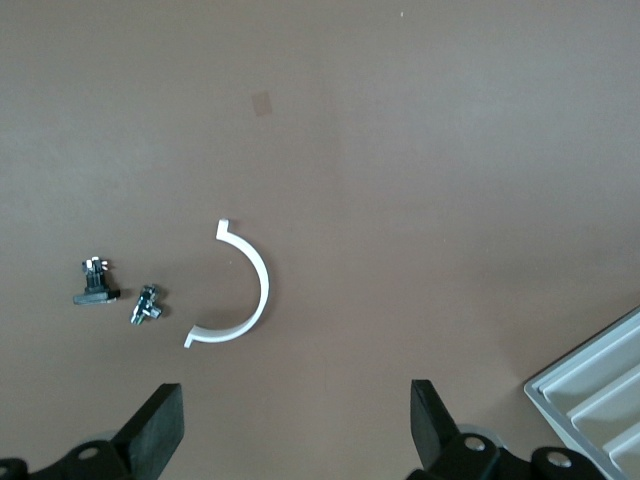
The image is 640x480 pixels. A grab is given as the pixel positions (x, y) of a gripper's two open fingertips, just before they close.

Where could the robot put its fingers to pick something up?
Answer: [[80, 280], [119, 280]]

